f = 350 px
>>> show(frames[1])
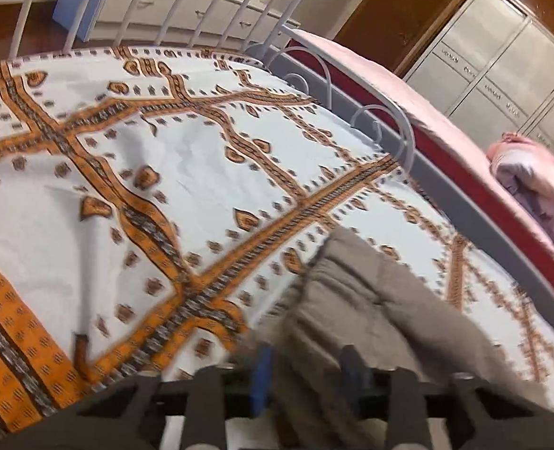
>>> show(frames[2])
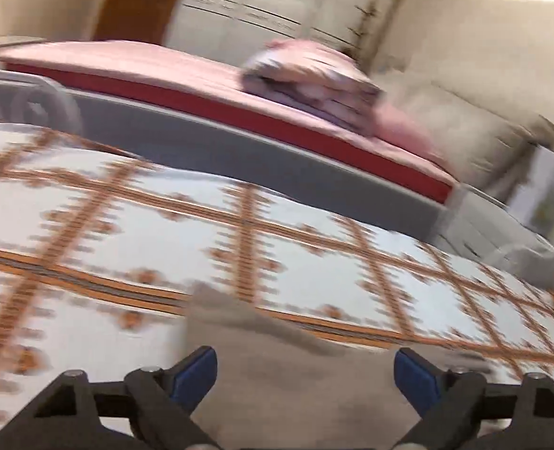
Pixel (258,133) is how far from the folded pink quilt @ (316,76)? 0.325m
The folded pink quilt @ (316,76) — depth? 1.217m
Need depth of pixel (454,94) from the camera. 1.708m
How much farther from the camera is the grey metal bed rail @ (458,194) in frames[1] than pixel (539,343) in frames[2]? 0.584m
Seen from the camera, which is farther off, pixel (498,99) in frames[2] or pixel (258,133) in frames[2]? Pixel (498,99) in frames[2]
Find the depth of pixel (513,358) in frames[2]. 0.416m
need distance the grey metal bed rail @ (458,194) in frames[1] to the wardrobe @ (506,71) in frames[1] 3.004m
